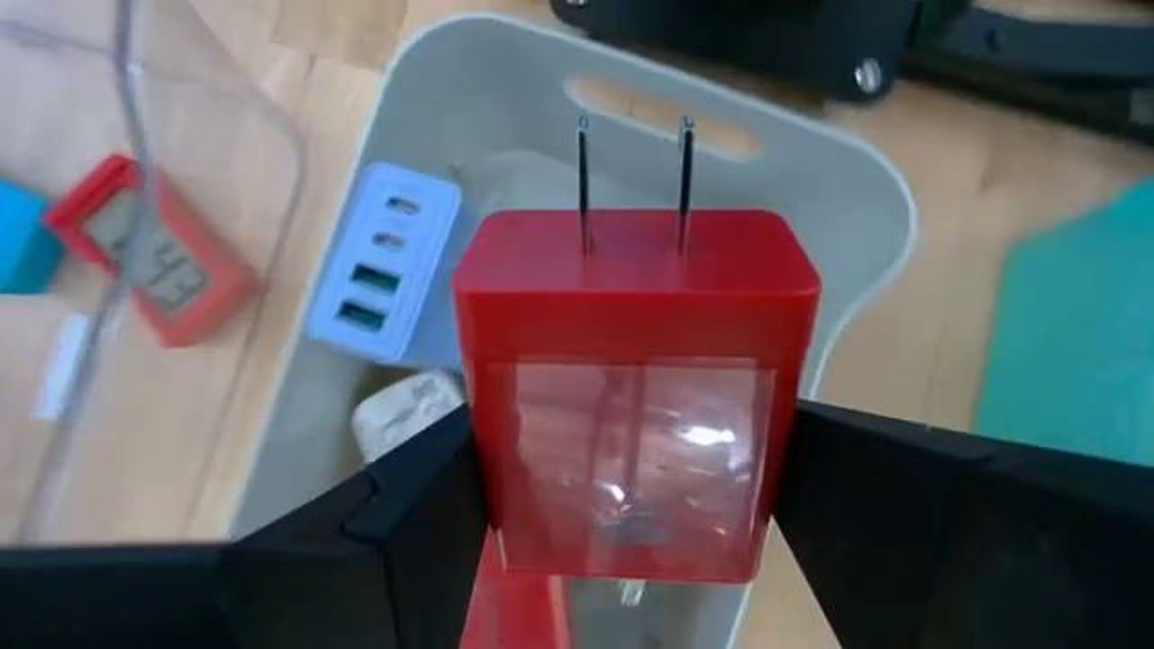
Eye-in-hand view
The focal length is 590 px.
**Question:** Horizontally in the photo, is the path from the blue charger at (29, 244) to the white adapter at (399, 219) to the right or to the left?
**Answer:** right

**Question:** So the gripper opens to 6 centimetres. Is the white adapter too wide for it? True or false?
**Answer:** false

